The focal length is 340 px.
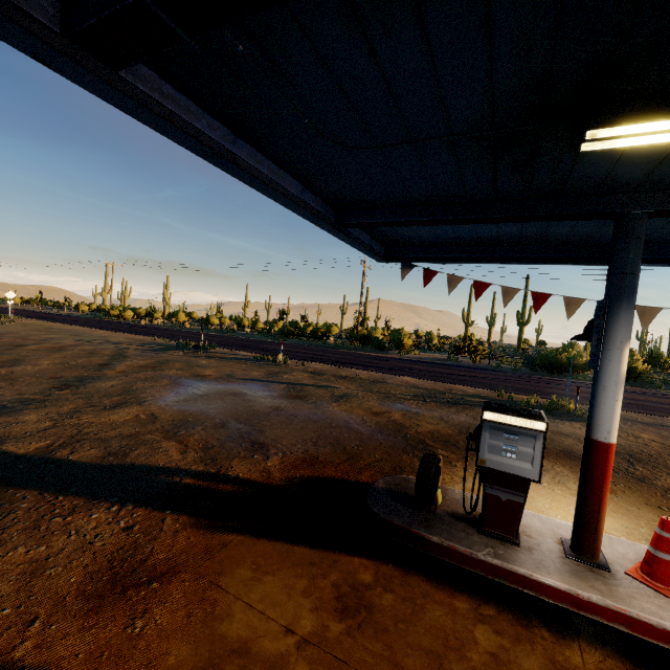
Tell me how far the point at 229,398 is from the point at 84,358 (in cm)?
909

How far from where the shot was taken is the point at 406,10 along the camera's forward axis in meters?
1.78

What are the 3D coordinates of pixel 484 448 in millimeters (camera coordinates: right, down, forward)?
(1792, 1364, 4023)

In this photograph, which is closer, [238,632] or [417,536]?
[238,632]

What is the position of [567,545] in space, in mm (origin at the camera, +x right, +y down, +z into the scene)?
(2774, 2513, 3990)

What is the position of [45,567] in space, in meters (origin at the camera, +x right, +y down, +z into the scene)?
(-2.79, 2.24, 3.23)

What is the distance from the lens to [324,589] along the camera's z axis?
3268 mm

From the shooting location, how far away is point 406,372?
17.0 m

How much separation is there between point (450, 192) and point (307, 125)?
199cm

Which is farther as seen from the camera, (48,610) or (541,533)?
(541,533)

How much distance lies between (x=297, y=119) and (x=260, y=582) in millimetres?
4310

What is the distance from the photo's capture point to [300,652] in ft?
8.65

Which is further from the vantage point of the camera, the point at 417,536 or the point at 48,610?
the point at 417,536

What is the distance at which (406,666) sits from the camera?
2613mm

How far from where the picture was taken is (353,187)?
13.9 ft

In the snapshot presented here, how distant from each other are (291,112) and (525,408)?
4224 millimetres

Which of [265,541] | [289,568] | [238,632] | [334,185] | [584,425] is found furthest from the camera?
[584,425]

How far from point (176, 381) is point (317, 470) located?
7672 mm

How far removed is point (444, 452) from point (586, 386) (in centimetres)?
1480

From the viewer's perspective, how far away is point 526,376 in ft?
64.7

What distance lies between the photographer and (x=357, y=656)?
8.69 feet

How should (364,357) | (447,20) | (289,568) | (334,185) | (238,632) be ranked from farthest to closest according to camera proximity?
(364,357) > (334,185) > (289,568) > (238,632) > (447,20)

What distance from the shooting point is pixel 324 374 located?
14.9 meters
